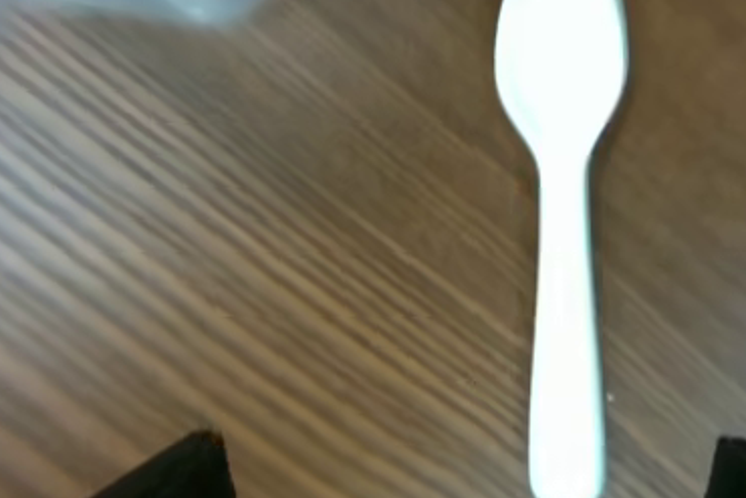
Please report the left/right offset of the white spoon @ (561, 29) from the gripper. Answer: 2.3 centimetres right
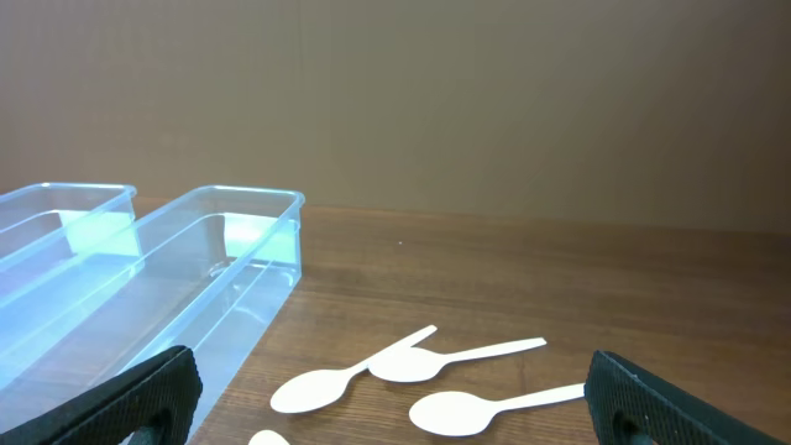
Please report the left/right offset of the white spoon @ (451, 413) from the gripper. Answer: 4.3 centimetres right
